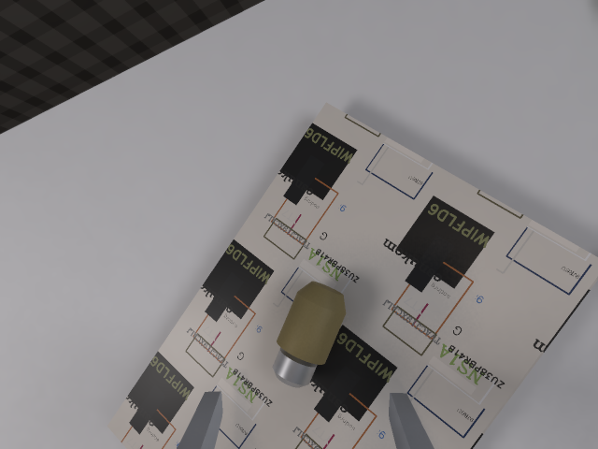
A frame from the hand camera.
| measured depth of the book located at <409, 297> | 180 mm |
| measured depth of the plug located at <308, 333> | 168 mm |
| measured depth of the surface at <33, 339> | 260 mm |
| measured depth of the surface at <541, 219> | 183 mm |
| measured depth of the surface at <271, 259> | 203 mm |
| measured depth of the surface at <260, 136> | 232 mm |
